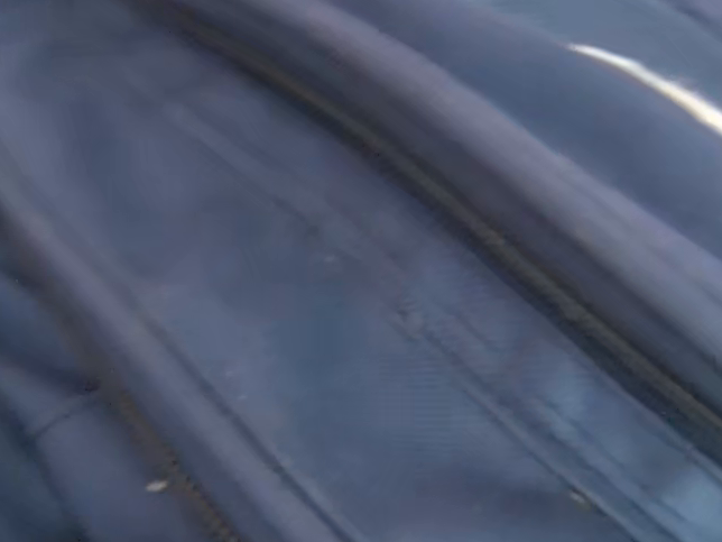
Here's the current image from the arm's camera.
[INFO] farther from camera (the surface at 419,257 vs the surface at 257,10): The surface at 257,10.
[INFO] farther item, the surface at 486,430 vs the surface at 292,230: The surface at 292,230.
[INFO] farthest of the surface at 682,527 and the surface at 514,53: The surface at 514,53.
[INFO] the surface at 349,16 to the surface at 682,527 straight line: 9 cm.
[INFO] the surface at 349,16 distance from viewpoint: 13 cm.
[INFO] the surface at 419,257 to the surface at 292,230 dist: 2 cm.
